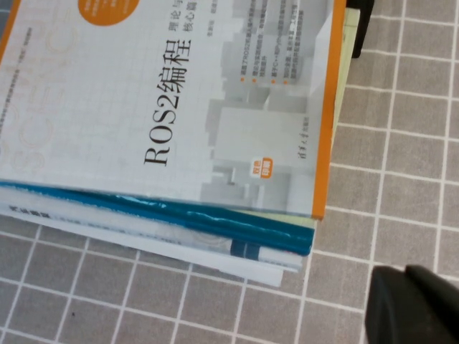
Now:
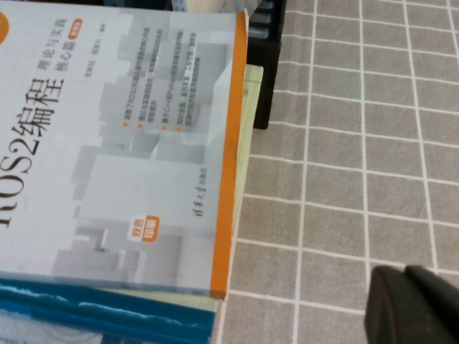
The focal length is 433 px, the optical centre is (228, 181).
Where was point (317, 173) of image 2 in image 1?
[404, 101]
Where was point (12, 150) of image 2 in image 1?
[160, 105]
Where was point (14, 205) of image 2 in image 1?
[168, 149]
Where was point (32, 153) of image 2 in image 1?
[175, 107]
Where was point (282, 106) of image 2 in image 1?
[375, 32]
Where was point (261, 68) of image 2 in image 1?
[358, 11]
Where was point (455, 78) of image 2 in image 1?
out of view
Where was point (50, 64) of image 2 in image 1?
[178, 25]
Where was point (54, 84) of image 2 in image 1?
[183, 45]
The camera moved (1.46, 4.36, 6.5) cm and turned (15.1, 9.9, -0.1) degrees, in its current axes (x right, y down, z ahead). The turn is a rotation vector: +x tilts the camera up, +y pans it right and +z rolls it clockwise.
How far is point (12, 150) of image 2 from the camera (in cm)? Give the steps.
In image 1: (160, 105)
Lens distortion: small
Without the rotation = (160, 105) rotated by (-15.1, -9.9, 0.1) degrees = (81, 219)
Shift in x = 81 - 12 = 69 px
Pixels from centre = 81 - 228 = -147 px
Depth = (focal length * move right - pixels from centre * move ahead) / shift = (433 * 1.46 - (-147) * 6.5) / 69 = (632.18 - (-955.5)) / 69 = 1587.68 / 69 = 23.0 cm
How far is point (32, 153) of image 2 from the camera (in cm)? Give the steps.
In image 1: (175, 107)
Lens distortion: small
Without the rotation = (175, 107) rotated by (-15.1, -9.9, 0.1) degrees = (97, 221)
Shift in y = 221 - 153 = 68 px
Pixels from centre = 221 - 181 = 40 px
Depth = (focal length * move down - pixels from centre * move ahead) / shift = (433 * 4.36 - 40 * 6.5) / 68 = (1887.88 - 260) / 68 = 1627.88 / 68 = 23.9 cm
